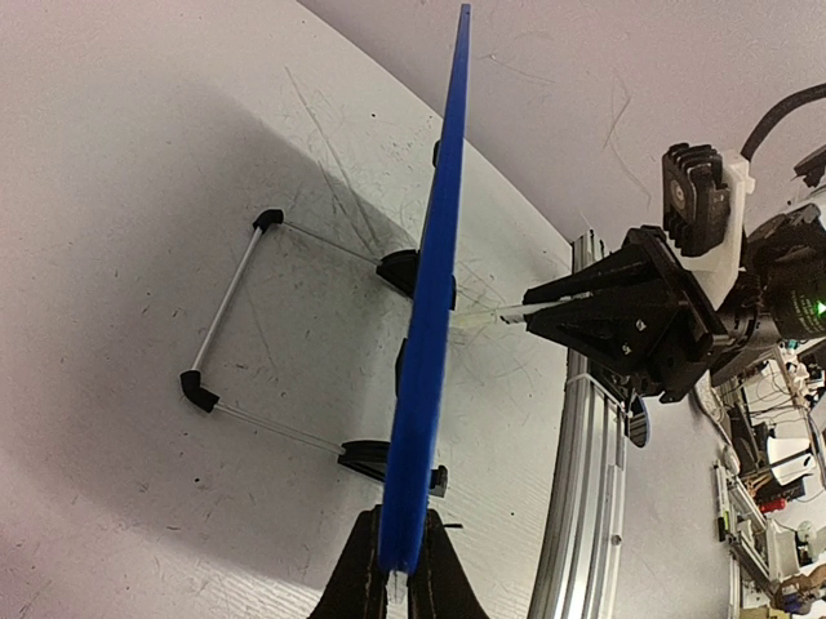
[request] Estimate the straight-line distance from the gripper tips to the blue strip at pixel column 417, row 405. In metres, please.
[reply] Estimated at 0.051 m.
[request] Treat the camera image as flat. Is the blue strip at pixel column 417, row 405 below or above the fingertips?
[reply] In the camera image, the blue strip at pixel column 417, row 405 is above the fingertips.
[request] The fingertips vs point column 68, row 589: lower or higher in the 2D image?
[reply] The fingertips are higher in the 2D image.
